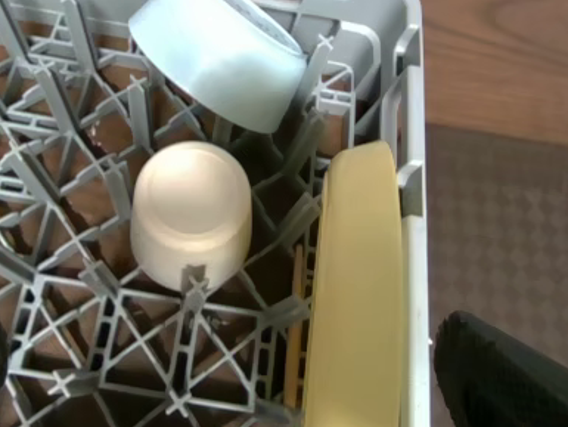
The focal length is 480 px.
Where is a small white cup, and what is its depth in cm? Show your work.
Location: (189, 216)
Endpoints: (189, 268), (194, 141)
Span in the image = √((194 − 189)² + (268 − 141)²) = 127 px
Actual span ≈ 6.3 cm
Depth = focal length × actual span ÷ span in the image = 480 × 6.3 ÷ 127 = 23.8 cm
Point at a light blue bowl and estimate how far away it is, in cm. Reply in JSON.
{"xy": [220, 28], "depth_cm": 25.4}
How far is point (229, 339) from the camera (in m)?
0.30
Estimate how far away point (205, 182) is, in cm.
23.5
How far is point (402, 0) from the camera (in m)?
0.30
